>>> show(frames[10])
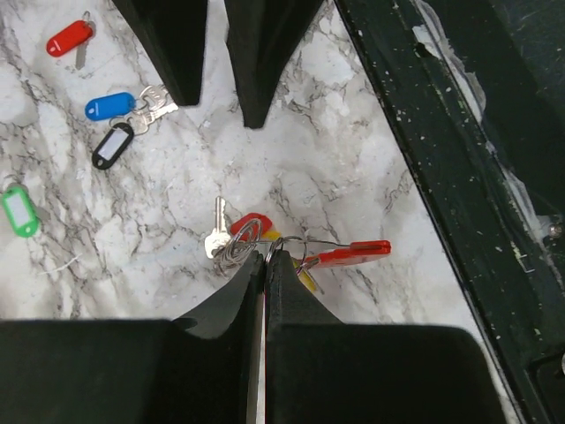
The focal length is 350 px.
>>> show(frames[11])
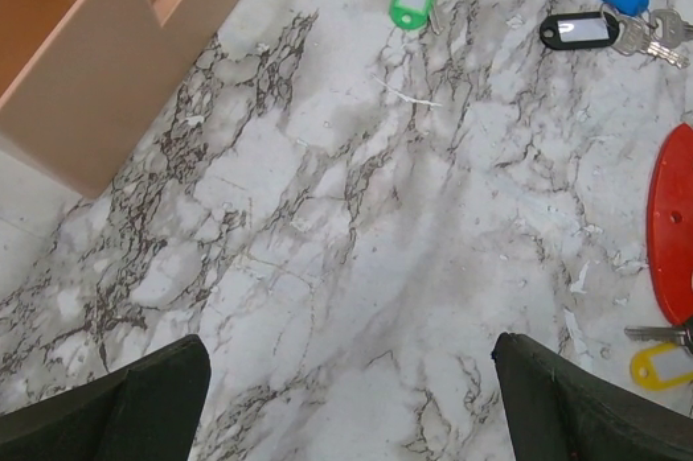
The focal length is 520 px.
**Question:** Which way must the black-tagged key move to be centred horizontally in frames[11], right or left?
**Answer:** Left.

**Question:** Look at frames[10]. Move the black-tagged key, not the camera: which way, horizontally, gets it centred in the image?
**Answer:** Right.

